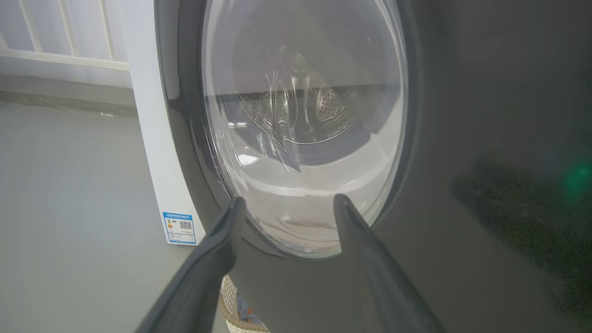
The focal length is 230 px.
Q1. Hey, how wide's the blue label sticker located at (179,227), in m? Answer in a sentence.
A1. The real-world width of the blue label sticker located at (179,227) is close to 0.071 meters.

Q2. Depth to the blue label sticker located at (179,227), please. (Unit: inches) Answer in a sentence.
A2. The camera is separated from the blue label sticker located at (179,227) by 21.1 inches.

